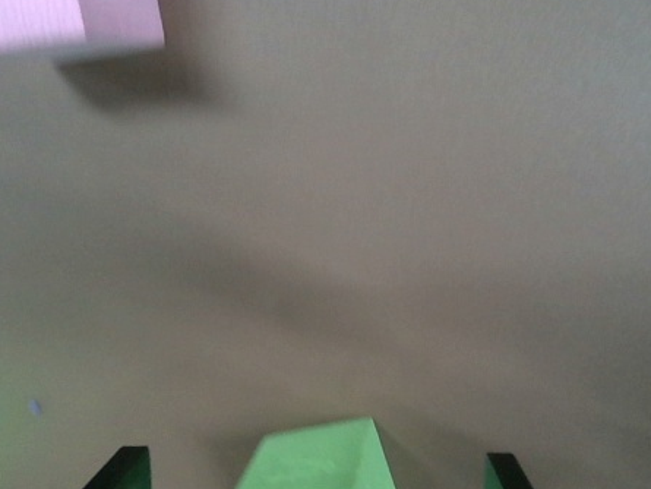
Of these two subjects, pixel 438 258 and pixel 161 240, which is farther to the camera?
pixel 161 240

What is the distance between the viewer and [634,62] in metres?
0.224

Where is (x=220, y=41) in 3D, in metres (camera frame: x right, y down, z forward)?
(-0.046, -0.089, 0.254)

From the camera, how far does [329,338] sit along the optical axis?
28.0cm

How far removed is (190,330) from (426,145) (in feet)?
0.491

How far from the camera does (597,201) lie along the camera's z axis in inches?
9.45

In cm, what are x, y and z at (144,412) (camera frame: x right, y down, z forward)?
(-9.9, 9.2, 31.1)

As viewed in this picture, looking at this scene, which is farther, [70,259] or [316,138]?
[70,259]

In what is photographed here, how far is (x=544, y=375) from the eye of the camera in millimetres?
263

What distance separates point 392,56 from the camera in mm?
242

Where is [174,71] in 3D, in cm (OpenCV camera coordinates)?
(-6.8, -7.8, 26.1)

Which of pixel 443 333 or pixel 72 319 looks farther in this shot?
pixel 72 319

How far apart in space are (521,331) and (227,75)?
7.02 inches

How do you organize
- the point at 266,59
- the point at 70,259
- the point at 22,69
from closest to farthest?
the point at 266,59
the point at 22,69
the point at 70,259

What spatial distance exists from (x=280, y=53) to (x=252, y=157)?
47 mm

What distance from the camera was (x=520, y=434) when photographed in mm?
273

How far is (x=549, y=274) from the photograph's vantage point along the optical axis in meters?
0.251

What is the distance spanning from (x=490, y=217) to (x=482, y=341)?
0.198 feet

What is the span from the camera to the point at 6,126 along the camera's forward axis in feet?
0.933

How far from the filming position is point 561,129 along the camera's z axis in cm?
23.6

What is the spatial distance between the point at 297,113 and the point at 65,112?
0.372 ft

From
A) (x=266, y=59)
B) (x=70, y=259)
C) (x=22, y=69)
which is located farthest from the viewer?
(x=70, y=259)

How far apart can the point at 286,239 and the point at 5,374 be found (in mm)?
185
